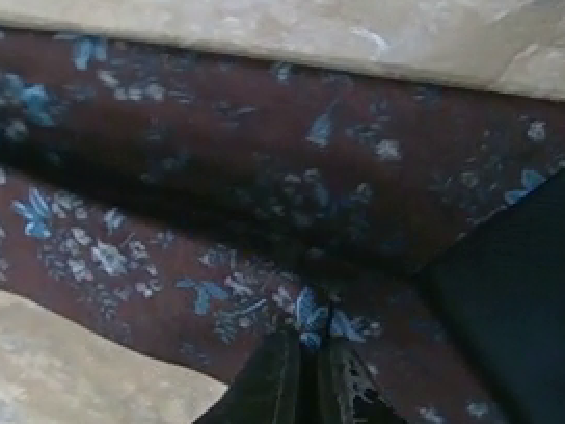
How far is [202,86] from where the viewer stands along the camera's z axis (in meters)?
0.168

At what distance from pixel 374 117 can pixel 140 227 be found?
5.2cm

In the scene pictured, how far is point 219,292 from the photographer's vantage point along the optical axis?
0.176 meters

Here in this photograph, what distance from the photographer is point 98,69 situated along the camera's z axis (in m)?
0.177

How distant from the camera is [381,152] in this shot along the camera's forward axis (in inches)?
6.28

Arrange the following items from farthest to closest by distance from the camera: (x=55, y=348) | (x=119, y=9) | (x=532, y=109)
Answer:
1. (x=55, y=348)
2. (x=119, y=9)
3. (x=532, y=109)

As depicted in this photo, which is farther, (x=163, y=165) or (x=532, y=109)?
(x=163, y=165)

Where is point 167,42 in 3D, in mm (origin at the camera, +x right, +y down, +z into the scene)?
(-22, -32, 169)

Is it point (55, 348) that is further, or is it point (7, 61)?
point (55, 348)

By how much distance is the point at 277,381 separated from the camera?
0.375 ft

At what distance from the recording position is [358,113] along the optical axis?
0.515ft

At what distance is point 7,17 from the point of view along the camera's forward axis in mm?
183

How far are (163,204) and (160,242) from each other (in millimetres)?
13

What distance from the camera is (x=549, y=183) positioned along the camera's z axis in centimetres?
14.8

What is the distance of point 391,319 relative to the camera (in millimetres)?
170

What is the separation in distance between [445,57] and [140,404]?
0.132 m

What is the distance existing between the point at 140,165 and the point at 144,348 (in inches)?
1.56

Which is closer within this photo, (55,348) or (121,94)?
(121,94)

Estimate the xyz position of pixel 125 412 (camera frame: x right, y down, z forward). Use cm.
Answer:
(-4.0, 5.1, 24.0)

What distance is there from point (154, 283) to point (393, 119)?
2.40 inches

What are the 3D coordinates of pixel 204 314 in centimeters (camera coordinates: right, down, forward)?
(-1.5, 2.0, 18.2)

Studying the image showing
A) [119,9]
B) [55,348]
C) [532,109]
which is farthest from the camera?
[55,348]
